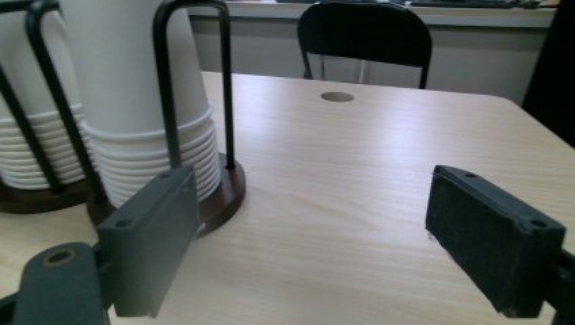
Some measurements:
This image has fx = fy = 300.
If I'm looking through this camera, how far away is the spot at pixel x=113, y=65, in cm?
14 centimetres
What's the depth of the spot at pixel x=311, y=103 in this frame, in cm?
41 centimetres
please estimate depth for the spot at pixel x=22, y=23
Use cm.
17 centimetres
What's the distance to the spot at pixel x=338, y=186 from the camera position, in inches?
9 inches
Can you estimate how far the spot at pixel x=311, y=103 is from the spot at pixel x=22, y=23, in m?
0.30 metres
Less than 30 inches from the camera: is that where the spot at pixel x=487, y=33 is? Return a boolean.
false
